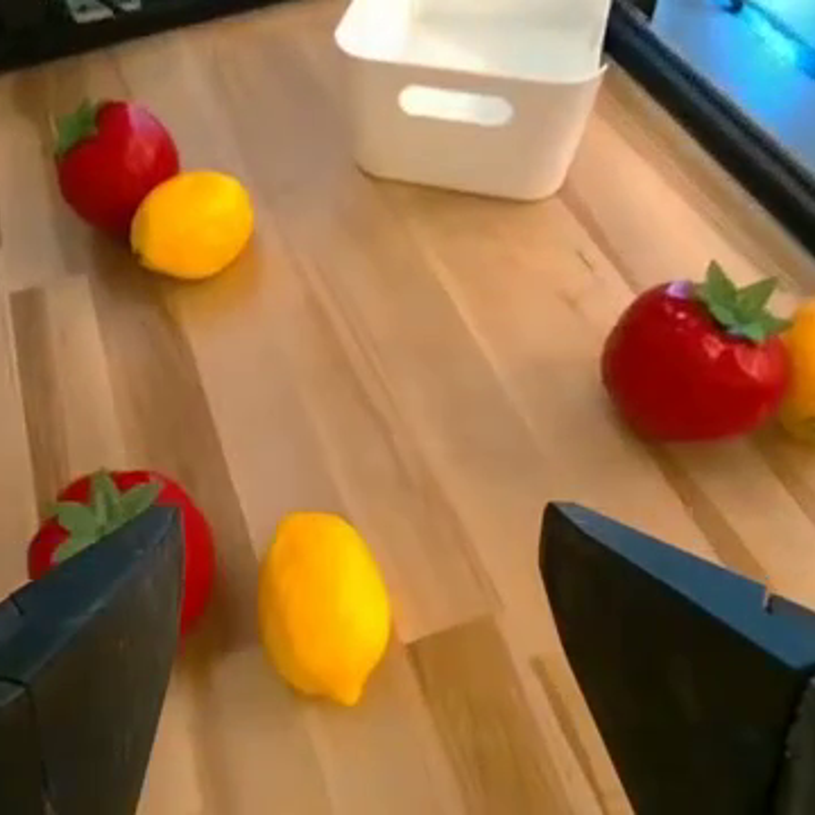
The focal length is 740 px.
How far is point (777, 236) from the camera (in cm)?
38.7
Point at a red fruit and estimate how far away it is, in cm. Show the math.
Position in the image: (116, 143)
Endpoints: (71, 206), (146, 110)
Span in the image = √((146 − 71)² + (206 − 110)²) = 122 px
Real span ≈ 6.5 cm
Depth = focal length × real span ÷ span in the image = 740 × 6.5 ÷ 122 = 39.4 cm
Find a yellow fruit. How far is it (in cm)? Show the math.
Position in the image: (322, 587)
Endpoints: (324, 515), (324, 696)
Span in the image = 696 − 515 = 181 px
Real span ≈ 6.3 cm
Depth = focal length × real span ÷ span in the image = 740 × 6.3 ÷ 181 = 25.8 cm
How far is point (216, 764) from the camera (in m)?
0.268
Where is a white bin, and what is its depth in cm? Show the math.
Position in the image: (487, 139)
Endpoints: (349, 100), (594, 100)
Span in the image = 594 − 349 = 245 px
Real span ≈ 12.2 cm
Depth = focal length × real span ÷ span in the image = 740 × 12.2 ÷ 245 = 36.8 cm
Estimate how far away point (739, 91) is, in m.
1.825
